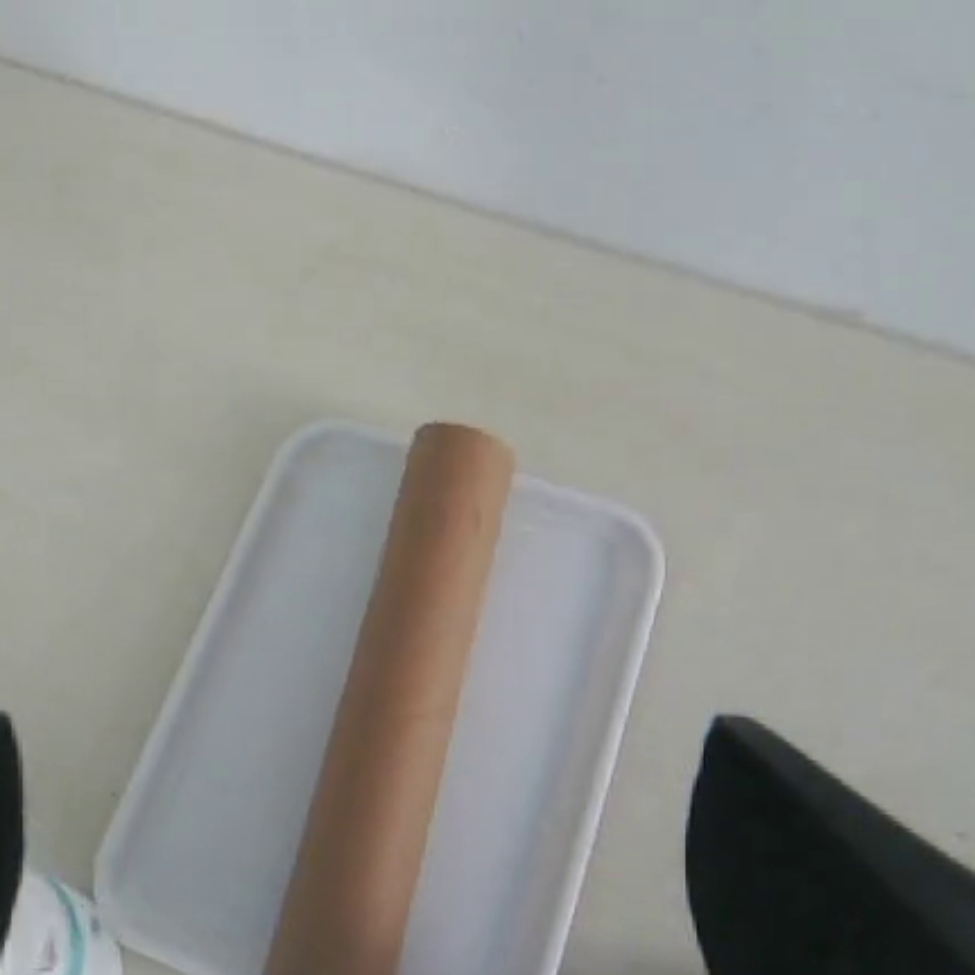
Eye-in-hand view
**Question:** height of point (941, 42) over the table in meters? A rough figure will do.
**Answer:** Around 0.18 meters.

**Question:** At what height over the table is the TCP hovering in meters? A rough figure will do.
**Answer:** Around 0.38 meters.

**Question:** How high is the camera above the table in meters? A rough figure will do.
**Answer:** Around 0.51 meters.

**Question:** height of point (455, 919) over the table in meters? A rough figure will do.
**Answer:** Around 0.00 meters.

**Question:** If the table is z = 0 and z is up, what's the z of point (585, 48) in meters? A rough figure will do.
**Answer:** Around 0.13 meters.

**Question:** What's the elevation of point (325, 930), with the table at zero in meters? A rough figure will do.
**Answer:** Around 0.05 meters.

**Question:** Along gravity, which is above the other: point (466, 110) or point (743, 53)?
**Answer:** Point (743, 53).

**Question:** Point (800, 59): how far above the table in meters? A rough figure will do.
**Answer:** Around 0.15 meters.

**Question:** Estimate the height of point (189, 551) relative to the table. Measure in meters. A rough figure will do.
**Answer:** Around 0.00 meters.

